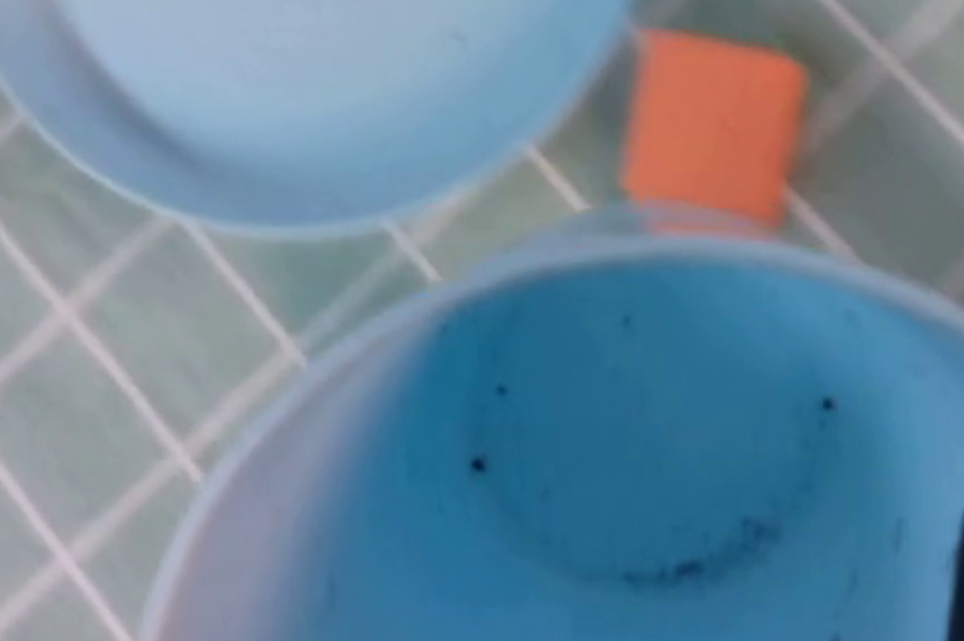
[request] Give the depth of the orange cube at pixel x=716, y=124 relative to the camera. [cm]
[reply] 32.2 cm.
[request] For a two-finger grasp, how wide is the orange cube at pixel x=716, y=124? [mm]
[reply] 40 mm.
